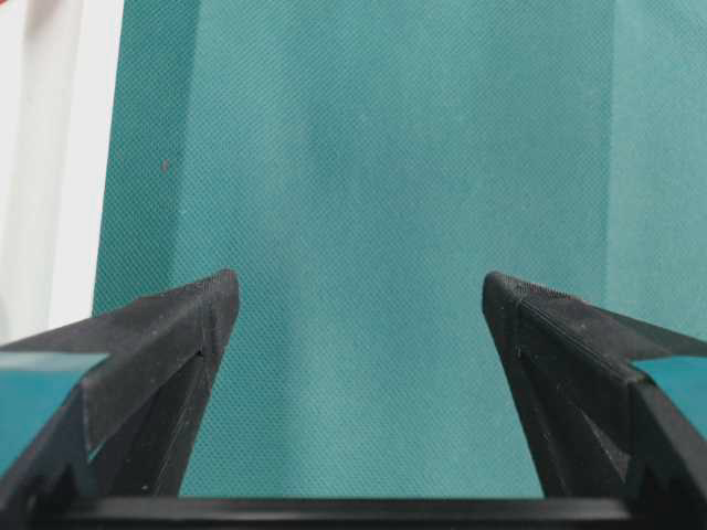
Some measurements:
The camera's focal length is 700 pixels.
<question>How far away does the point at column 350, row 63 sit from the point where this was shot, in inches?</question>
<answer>9.1</answer>
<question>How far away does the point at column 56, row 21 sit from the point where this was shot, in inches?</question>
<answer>8.9</answer>
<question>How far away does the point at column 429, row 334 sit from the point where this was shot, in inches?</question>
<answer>8.8</answer>
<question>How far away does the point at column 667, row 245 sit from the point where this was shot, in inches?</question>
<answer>9.1</answer>
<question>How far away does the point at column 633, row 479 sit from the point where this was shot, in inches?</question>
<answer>3.6</answer>
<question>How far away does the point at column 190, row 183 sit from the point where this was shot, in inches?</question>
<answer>8.8</answer>
